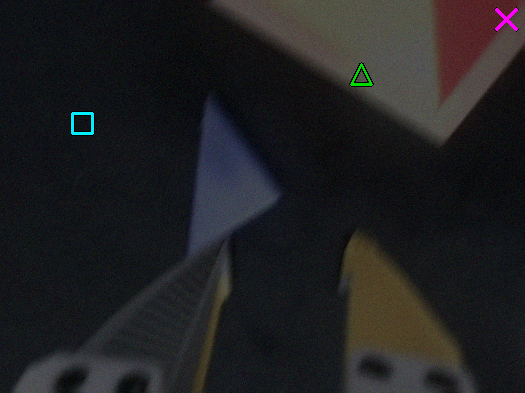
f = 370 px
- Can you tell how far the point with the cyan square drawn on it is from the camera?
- 148 millimeters
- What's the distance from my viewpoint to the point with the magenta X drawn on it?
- 123 millimeters
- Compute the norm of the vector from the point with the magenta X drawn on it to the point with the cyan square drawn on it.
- 156 millimeters
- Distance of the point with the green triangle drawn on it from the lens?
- 132 millimeters
